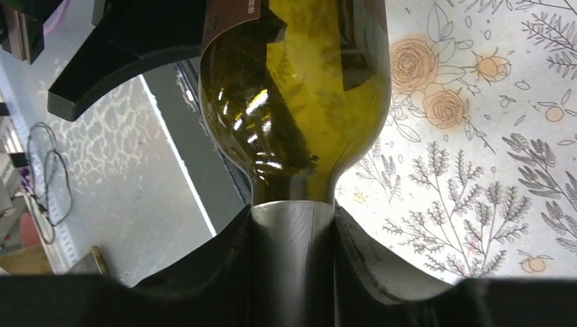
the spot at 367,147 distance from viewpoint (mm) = 128
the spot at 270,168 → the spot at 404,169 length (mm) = 186
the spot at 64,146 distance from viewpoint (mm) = 586
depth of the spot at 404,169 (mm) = 279
